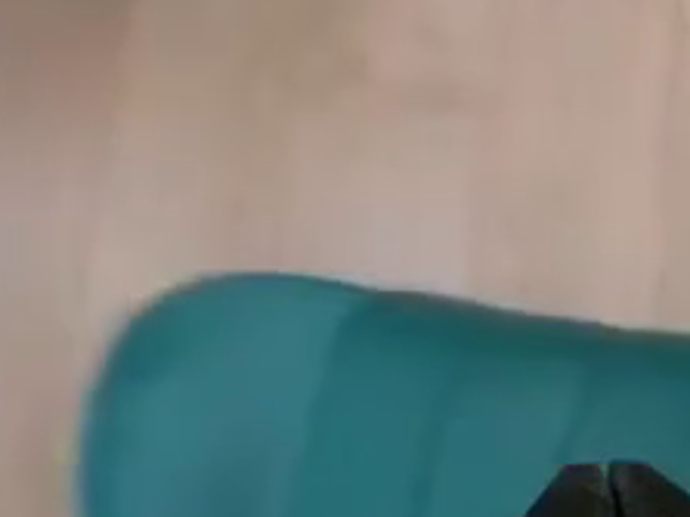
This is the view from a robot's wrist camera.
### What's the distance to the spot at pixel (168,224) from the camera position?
Approximately 26.1 cm

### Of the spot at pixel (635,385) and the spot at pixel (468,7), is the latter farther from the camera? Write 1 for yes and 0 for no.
1

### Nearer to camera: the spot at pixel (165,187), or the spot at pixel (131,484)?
The spot at pixel (131,484)

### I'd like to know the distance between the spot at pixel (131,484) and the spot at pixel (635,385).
Approximately 10.6 cm

